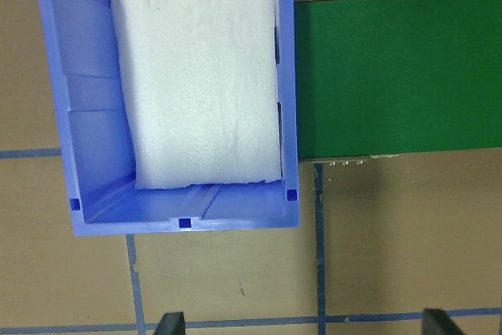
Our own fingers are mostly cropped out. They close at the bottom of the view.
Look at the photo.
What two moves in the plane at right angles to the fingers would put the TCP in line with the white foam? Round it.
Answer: 9 cm left, 18 cm up
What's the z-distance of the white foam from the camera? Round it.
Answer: 41 cm
